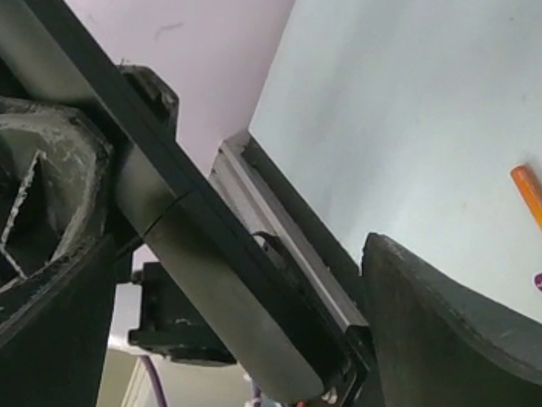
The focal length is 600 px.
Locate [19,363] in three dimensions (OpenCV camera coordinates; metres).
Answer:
(-0.036, 0.023, 0.086)

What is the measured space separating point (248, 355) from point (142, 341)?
321 millimetres

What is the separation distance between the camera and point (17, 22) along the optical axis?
0.14 meters

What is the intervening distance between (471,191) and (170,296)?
23.3 centimetres

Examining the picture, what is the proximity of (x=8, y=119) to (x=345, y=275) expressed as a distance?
39.1 centimetres

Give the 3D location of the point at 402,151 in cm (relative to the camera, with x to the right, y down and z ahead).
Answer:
(10.1, -4.0, 46.9)

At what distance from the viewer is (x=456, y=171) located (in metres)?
0.41

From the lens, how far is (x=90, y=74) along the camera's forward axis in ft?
0.45

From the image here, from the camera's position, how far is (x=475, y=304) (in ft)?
0.33

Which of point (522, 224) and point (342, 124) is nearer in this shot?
point (522, 224)

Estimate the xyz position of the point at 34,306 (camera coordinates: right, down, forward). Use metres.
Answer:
(-0.038, 0.016, 0.095)

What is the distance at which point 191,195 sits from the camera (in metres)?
0.14

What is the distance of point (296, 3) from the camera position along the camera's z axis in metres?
0.67

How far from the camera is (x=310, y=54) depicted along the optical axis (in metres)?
0.62

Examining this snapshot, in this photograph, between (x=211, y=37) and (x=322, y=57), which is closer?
(x=322, y=57)

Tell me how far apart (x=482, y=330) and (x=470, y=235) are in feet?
1.06

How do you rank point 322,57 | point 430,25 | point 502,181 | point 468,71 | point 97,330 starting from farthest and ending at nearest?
point 322,57 → point 430,25 → point 468,71 → point 502,181 → point 97,330

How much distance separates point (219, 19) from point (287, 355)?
0.61m

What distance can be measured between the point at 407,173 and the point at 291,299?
335 millimetres

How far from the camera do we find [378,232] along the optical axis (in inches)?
18.97

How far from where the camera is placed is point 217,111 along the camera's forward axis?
0.75 meters

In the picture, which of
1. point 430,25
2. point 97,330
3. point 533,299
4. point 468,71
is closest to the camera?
point 97,330

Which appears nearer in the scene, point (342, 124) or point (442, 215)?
point (442, 215)
